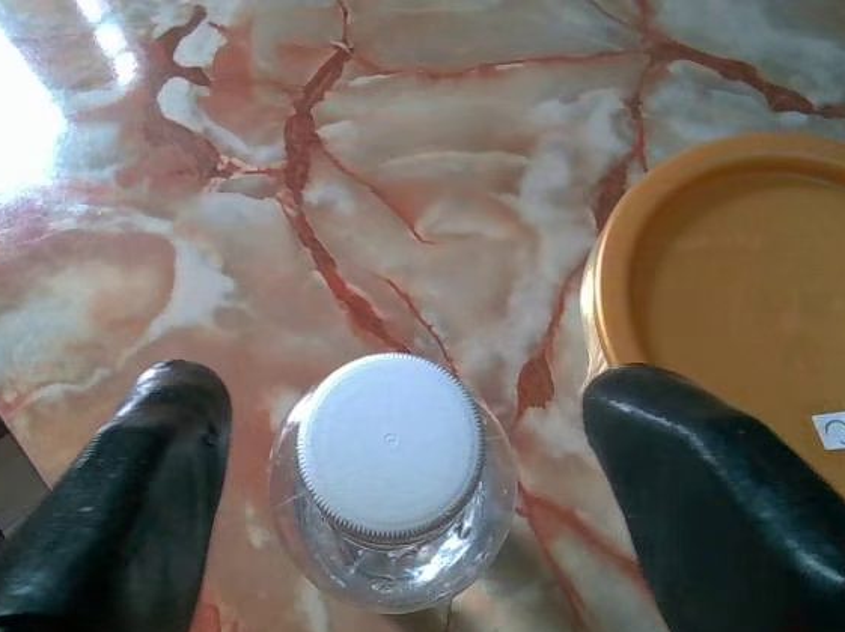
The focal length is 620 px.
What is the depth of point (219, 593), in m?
0.214
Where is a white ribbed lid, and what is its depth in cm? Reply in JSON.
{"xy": [390, 429], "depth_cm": 9.0}
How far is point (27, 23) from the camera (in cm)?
32.9
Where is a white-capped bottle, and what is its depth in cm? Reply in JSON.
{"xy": [393, 470], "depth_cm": 8.8}
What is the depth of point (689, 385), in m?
0.087
